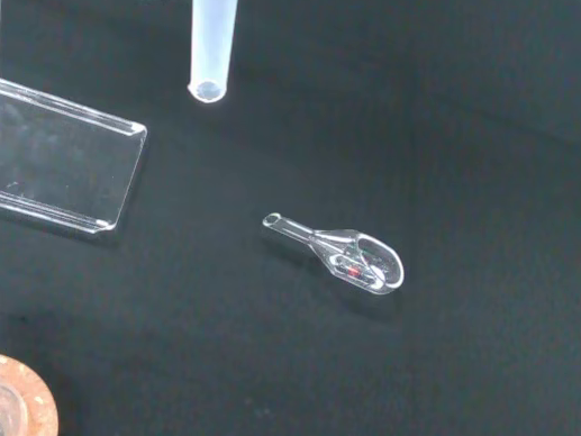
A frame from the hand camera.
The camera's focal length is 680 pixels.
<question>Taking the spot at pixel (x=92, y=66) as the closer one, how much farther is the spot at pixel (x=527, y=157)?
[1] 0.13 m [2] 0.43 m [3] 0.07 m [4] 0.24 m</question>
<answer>[1]</answer>
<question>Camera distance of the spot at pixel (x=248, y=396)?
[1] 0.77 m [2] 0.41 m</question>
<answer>[2]</answer>
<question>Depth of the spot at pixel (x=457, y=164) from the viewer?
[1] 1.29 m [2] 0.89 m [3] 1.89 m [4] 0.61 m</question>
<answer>[4]</answer>
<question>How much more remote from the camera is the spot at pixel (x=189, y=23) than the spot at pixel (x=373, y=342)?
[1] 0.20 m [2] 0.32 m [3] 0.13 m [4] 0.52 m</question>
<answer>[3]</answer>
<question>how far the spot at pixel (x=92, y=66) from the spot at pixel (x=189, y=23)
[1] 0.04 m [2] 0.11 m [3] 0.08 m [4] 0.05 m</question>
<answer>[2]</answer>
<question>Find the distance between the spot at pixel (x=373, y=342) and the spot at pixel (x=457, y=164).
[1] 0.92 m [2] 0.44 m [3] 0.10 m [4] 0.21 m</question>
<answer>[4]</answer>
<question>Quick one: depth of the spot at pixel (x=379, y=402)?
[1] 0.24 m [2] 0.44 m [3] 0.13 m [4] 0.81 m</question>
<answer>[2]</answer>
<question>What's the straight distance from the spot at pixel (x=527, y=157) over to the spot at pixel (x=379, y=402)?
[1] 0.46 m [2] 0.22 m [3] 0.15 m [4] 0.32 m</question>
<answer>[4]</answer>
